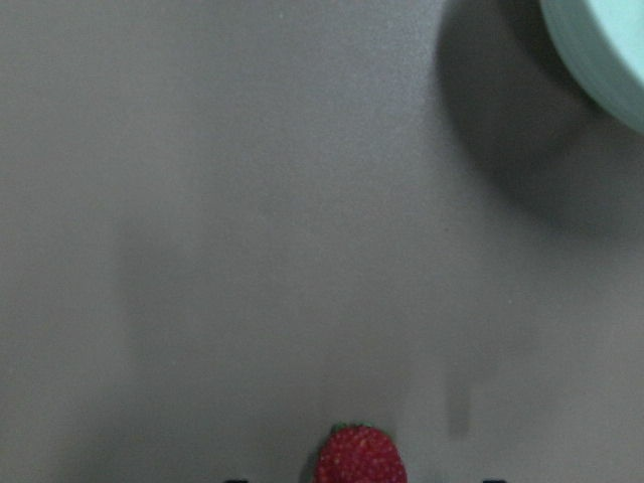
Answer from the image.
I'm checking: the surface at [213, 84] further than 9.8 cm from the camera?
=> Yes.
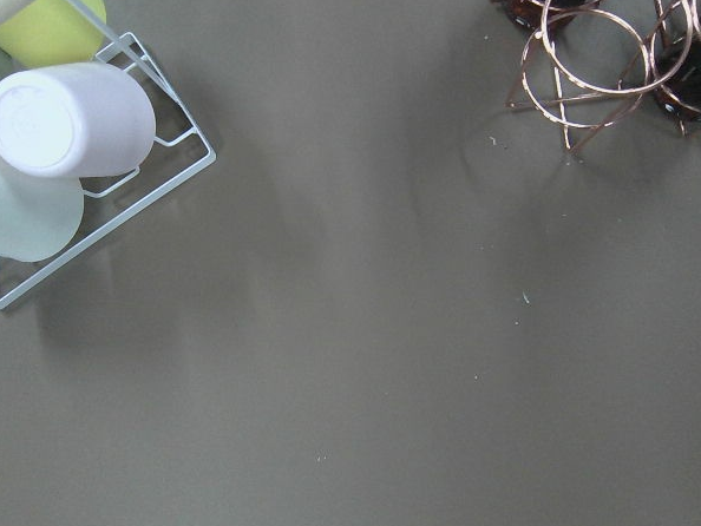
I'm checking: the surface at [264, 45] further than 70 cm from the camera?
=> No.
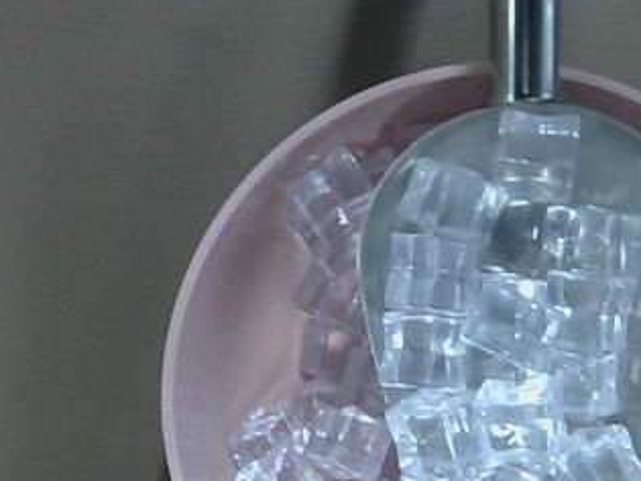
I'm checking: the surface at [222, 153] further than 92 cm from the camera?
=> No.
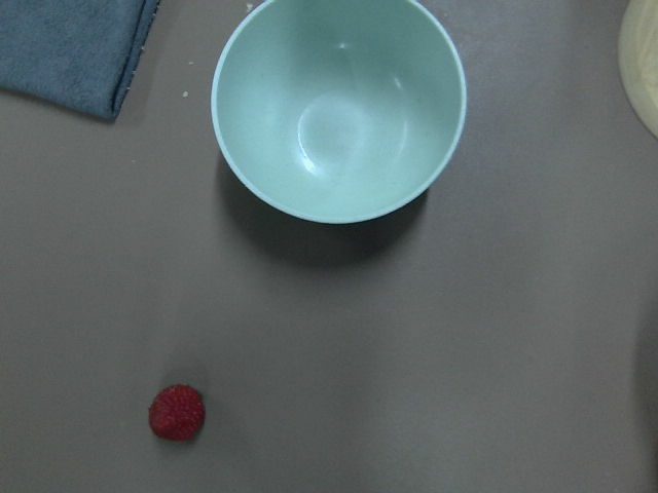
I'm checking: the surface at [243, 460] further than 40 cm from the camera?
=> No.
